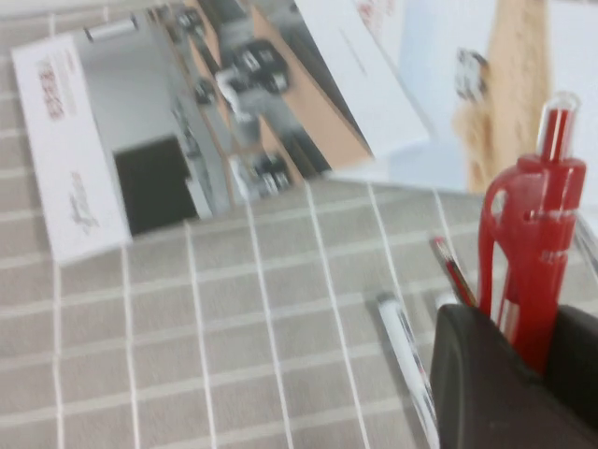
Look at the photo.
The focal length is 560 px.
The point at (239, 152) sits 17 inches from the camera.
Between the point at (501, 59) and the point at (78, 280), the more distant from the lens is the point at (501, 59).
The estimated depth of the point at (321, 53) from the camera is 19 inches.
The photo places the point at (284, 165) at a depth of 17 inches.
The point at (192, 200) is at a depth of 16 inches.
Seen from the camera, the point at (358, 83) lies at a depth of 18 inches.
